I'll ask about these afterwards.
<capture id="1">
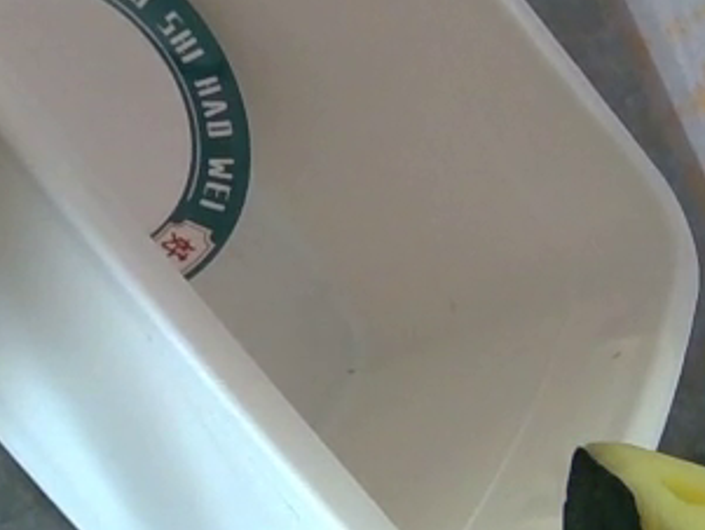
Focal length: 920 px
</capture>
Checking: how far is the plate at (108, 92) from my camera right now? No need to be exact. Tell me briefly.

394 millimeters, roughly.

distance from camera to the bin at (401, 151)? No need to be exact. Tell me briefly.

Roughly 429 millimeters.

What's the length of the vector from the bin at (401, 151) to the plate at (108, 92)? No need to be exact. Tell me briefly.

About 136 millimeters, straight-line.

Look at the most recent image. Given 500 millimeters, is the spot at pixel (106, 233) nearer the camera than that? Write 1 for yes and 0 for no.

1

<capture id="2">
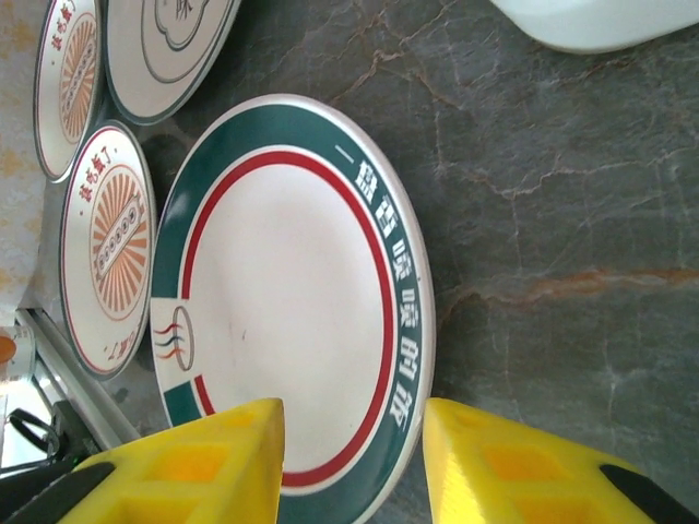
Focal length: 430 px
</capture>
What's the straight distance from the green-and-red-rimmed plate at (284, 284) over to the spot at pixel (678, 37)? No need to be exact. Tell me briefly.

Approximately 151 millimeters.

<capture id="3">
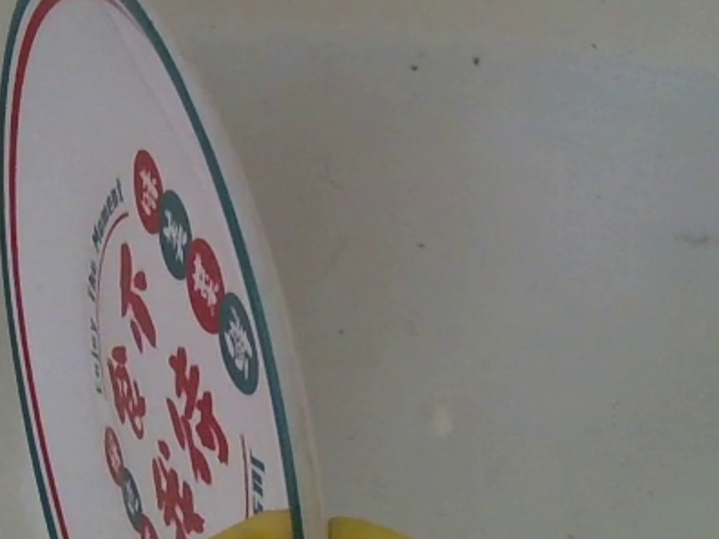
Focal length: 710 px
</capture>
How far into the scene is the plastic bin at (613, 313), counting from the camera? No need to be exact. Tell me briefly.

About 163 millimeters.

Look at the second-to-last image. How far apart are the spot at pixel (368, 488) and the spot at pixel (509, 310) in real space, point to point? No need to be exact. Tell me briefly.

Best guess: 72 millimeters.

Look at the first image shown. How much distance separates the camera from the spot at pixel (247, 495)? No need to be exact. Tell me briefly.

Somewhere near 261 millimeters.

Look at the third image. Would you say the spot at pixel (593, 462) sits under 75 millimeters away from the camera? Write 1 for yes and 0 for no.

0

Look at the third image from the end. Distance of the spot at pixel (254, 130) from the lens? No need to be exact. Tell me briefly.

465 millimeters or so.

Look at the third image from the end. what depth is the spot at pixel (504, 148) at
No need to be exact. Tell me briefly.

Maybe 402 millimeters.

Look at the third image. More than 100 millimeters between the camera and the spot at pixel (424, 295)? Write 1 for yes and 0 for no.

1

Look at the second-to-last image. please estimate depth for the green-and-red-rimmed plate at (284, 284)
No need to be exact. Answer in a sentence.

The green-and-red-rimmed plate at (284, 284) sits about 185 millimeters away.

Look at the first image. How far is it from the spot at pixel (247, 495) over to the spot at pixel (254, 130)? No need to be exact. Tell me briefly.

244 millimeters or so.

